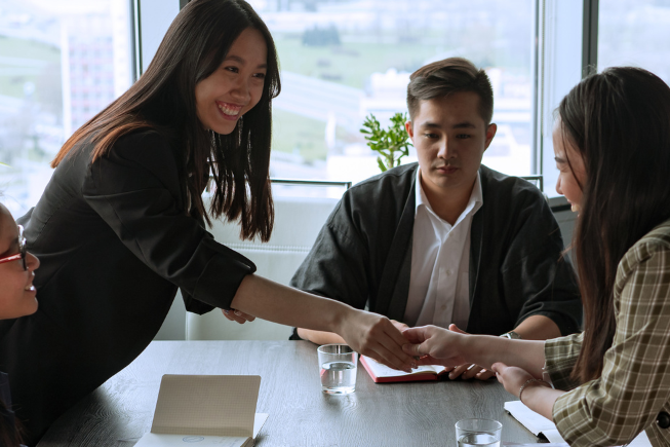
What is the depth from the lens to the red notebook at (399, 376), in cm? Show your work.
Edge pixels: (359, 358), (446, 369)
Real span across the view ≈ 19.1 cm
Apparent span = √((446 − 359)² + (369 − 358)²) = 88 px
Focal length ≈ 930 px
Distance from the camera = focal length × real span / apparent span = 930 × 19.1 / 88 = 201.9 cm
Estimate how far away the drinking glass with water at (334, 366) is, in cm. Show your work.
Edge pixels: (337, 343), (337, 394)
Real span across the view ≈ 10.5 cm
Apparent span = 394 − 343 = 51 px
Distance from the camera = focal length × real span / apparent span = 930 × 10.5 / 51 = 191.5 cm
